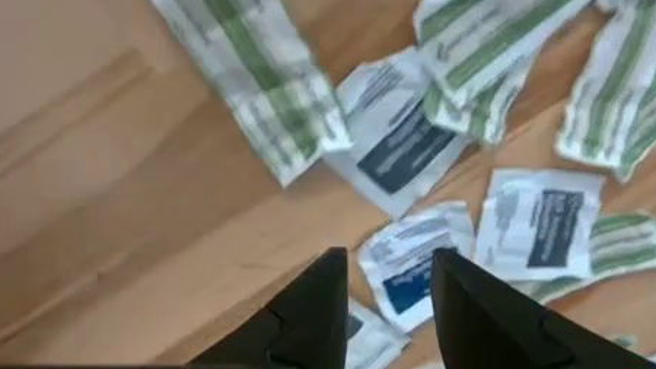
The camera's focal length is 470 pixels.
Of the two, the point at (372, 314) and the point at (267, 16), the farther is the point at (372, 314).
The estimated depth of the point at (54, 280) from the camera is 0.176 m.
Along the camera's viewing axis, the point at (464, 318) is 0.078 m out.
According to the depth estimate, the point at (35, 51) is 0.147 m from the camera.
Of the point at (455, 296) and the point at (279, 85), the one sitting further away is the point at (279, 85).
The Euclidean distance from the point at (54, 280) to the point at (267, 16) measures 0.123 m.
